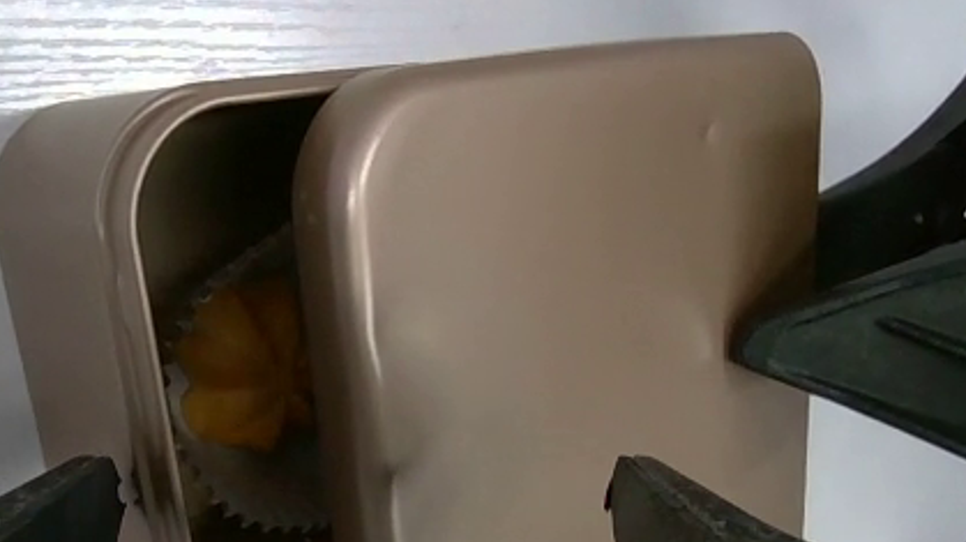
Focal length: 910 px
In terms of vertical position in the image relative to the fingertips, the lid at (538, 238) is further up.
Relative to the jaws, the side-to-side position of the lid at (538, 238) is 3 cm to the right.
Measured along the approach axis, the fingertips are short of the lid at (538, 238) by 5 cm.
